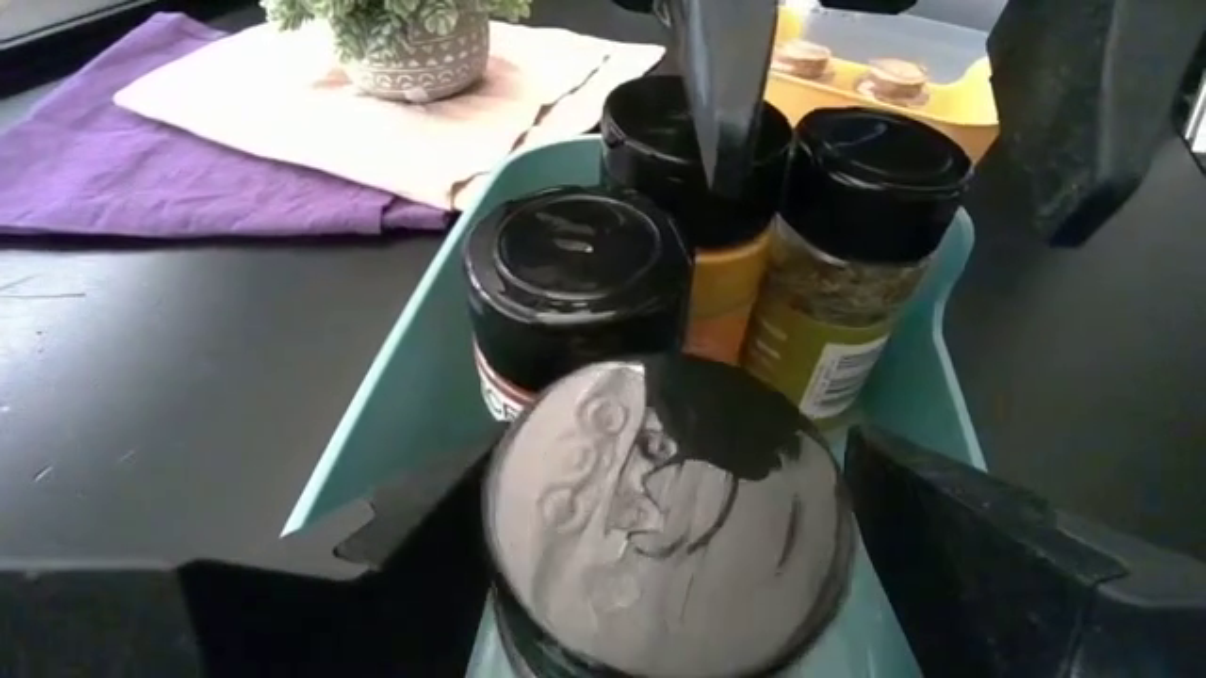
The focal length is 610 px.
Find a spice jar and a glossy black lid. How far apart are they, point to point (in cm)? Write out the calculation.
Spice jar: pixel (575, 255), depth ≈ 11.5 cm
Glossy black lid: pixel (880, 170), depth ≈ 14.2 cm
Gap across the image ≈ 7.4 cm
Depth gap = 14.2 − 11.5 = 2.7 cm
Distance = √(gap across the image² + depth gap²) = √(7.4² + 2.7²) = 7.9 cm
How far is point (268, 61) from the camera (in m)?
0.38
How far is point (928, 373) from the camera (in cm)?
17.8
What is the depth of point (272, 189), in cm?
30.7
